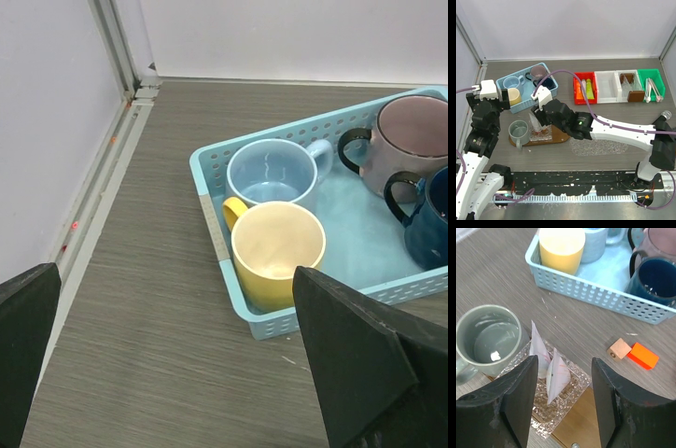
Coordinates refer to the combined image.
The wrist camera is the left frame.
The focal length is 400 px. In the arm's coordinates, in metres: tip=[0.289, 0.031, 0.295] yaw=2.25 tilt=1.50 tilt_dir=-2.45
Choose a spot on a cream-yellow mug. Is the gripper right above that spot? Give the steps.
Cream-yellow mug: pixel (276, 247)
Spot straight below the gripper: (224, 420)
Error right in the picture ≈ 0.061 m
Error up in the picture ≈ 0.120 m
Picture right, in the arm's axes = (cos(yaw), sin(yaw)) = (cos(2.25), sin(2.25)) = (-0.628, 0.778)
Picture up, in the arm's axes = (-sin(yaw), cos(yaw)) = (-0.778, -0.628)
Move = error right × picture right + error up × picture up = 0.061 × (-0.628, 0.778) + 0.120 × (-0.778, -0.628) = (-0.132, -0.028) m
New position = tip + move = (0.289, 0.031) + (-0.132, -0.028) = (0.157, 0.003) m
Length of the move = √((-0.132)² + (-0.028)²) = 0.135 m
Lined up (within 0.02 m)? 0.135 ≥ 0.02, so no
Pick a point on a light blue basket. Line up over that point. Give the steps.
Light blue basket: pixel (440, 280)
Spot straight below the gripper: (224, 420)
Error right in the picture ≈ 0.206 m
Error up in the picture ≈ 0.099 m
Picture right, in the arm's axes = (cos(yaw), sin(yaw)) = (cos(2.25), sin(2.25)) = (-0.628, 0.778)
Picture up, in the arm's axes = (-sin(yaw), cos(yaw)) = (-0.778, -0.628)
Move = error right × picture right + error up × picture up = 0.206 × (-0.628, 0.778) + 0.099 × (-0.778, -0.628) = (-0.206, 0.098) m
New position = tip + move = (0.289, 0.031) + (-0.206, 0.098) = (0.083, 0.129) m
Length of the move = √((-0.206)² + 0.098²) = 0.228 m
Lined up before the move (within 0.02 m)? 0.228 ≥ 0.02, so no
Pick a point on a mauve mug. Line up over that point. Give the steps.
Mauve mug: pixel (416, 135)
Spot straight below the gripper: (224, 420)
Error right in the picture ≈ 0.221 m
Error up in the picture ≈ 0.243 m
Picture right, in the arm's axes = (cos(yaw), sin(yaw)) = (cos(2.25), sin(2.25)) = (-0.628, 0.778)
Picture up, in the arm's axes = (-sin(yaw), cos(yaw)) = (-0.778, -0.628)
Move = error right × picture right + error up × picture up = 0.221 × (-0.628, 0.778) + 0.243 × (-0.778, -0.628) = (-0.328, 0.019) m
New position = tip + move = (0.289, 0.031) + (-0.328, 0.019) = (-0.039, 0.050) m
Length of the move = √((-0.328)² + 0.019²) = 0.329 m
Lined up before the move (within 0.02 m)? 0.329 ≥ 0.02, so no
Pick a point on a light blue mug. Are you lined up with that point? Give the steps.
Light blue mug: pixel (272, 172)
Spot straight below the gripper: (224, 420)
Error right in the picture ≈ 0.074 m
Error up in the picture ≈ 0.241 m
Picture right, in the arm's axes = (cos(yaw), sin(yaw)) = (cos(2.25), sin(2.25)) = (-0.628, 0.778)
Picture up, in the arm's axes = (-sin(yaw), cos(yaw)) = (-0.778, -0.628)
Move = error right × picture right + error up × picture up = 0.074 × (-0.628, 0.778) + 0.241 × (-0.778, -0.628) = (-0.234, -0.094) m
New position = tip + move = (0.289, 0.031) + (-0.234, -0.094) = (0.055, -0.063) m
Length of the move = √((-0.234)² + (-0.094)²) = 0.252 m
Lined up (within 0.02 m)? 0.252 ≥ 0.02, so no
